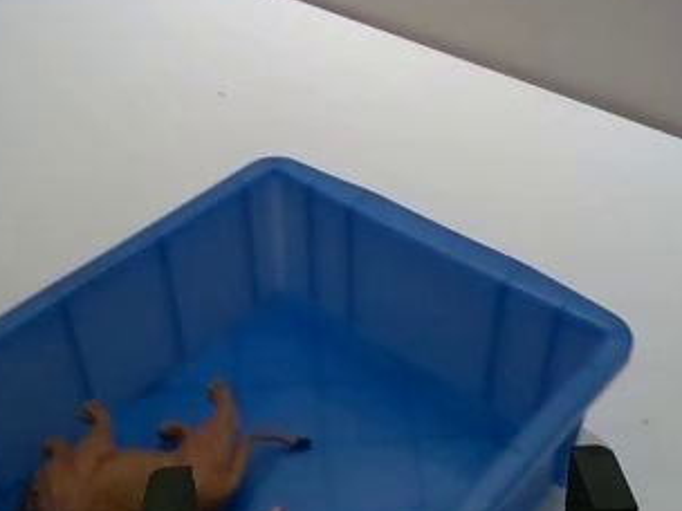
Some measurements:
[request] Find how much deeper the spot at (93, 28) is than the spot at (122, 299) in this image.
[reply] 30.7 centimetres
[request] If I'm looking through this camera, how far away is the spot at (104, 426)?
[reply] 33.0 centimetres
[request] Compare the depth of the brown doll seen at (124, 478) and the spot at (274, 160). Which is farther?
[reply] the spot at (274, 160)
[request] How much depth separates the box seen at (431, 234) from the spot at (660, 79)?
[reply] 18.3 centimetres
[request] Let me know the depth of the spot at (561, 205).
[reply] 48.1 centimetres
